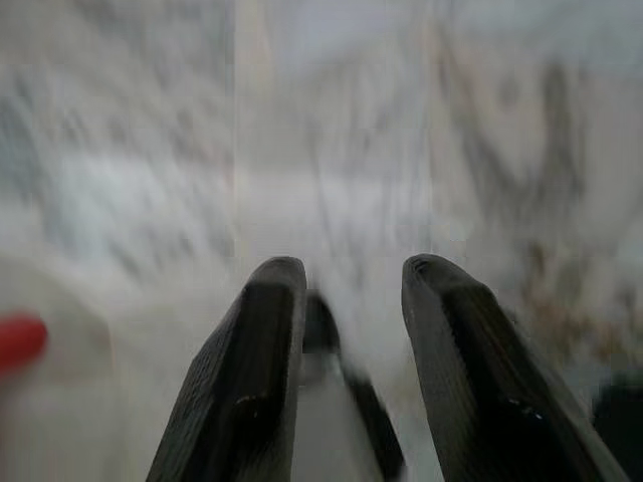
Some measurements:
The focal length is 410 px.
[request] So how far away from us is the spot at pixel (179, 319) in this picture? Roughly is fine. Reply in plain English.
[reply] Relative to the camera, the spot at pixel (179, 319) sits at a depth of 64cm.
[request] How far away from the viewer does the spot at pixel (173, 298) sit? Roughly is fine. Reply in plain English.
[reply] The spot at pixel (173, 298) is at a depth of 64cm.
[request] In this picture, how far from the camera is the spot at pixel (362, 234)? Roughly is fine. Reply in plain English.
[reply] From the viewpoint of this photo, the spot at pixel (362, 234) is 65cm away.
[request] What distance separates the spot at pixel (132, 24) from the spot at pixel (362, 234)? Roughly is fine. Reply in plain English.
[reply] From the spot at pixel (132, 24) to the spot at pixel (362, 234) it is 51cm.
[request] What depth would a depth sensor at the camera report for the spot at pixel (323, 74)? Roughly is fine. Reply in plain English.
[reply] In camera coordinates, the spot at pixel (323, 74) has a depth of 67cm.
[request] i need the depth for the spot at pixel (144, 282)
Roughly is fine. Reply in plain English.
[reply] Measured from the camera, the spot at pixel (144, 282) is 64cm away.
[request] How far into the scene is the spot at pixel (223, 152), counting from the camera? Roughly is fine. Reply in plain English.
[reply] In camera coordinates, the spot at pixel (223, 152) has a depth of 65cm.
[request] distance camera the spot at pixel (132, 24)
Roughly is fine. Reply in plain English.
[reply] Looking through the camera, the spot at pixel (132, 24) is about 66cm away.
